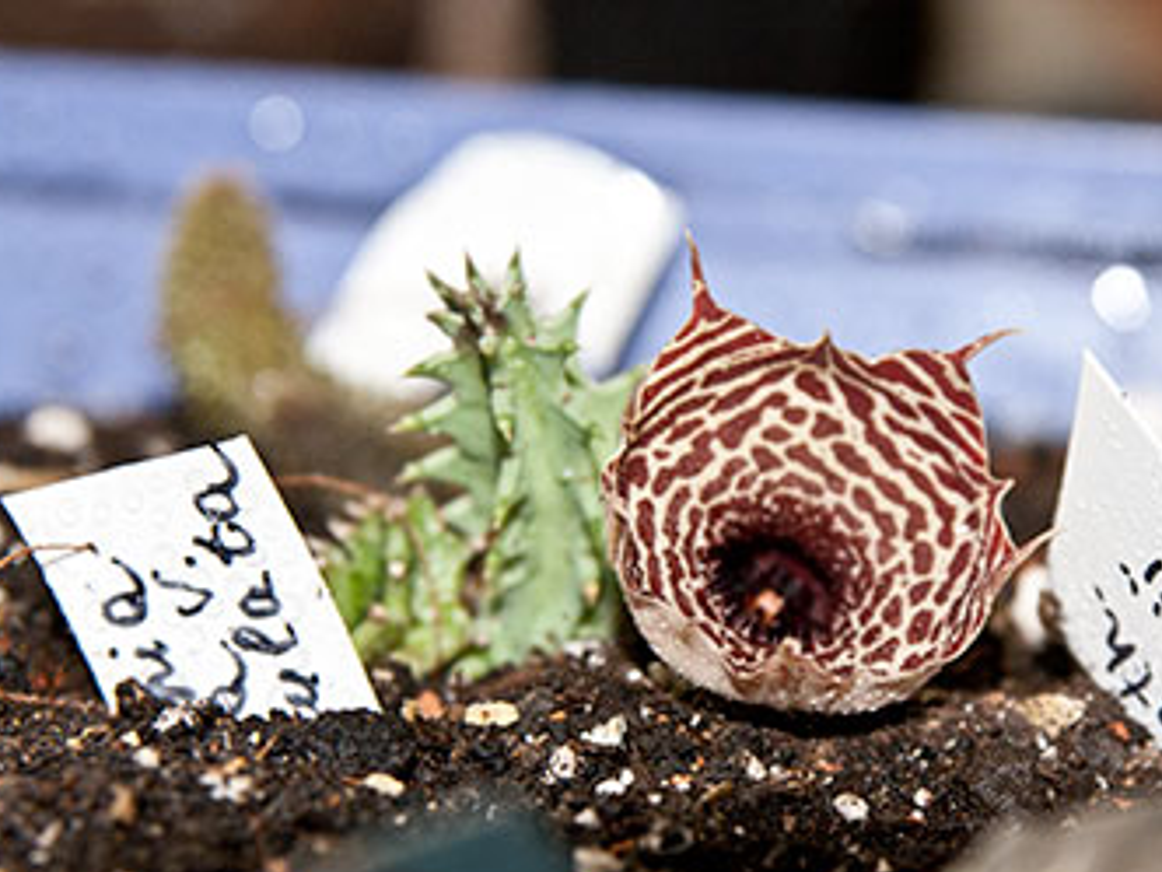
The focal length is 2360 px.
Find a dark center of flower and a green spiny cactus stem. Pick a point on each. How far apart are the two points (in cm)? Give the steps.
Dark center of flower: pixel (775, 590), depth ≈ 19.0 cm
Green spiny cactus stem: pixel (491, 499), depth ≈ 19.8 cm
Offset in the image plane ≈ 2.5 cm
Depth offset = 19.8 − 19.0 = 0.8 cm
Straight-line distance = √(offset in the image plane² + depth offset²) = √(2.5² + 0.8²) = 2.6 cm
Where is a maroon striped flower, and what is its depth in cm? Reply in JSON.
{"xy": [806, 513], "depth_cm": 18.6}
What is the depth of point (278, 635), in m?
0.181
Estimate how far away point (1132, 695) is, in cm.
19.1
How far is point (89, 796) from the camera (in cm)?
16.6
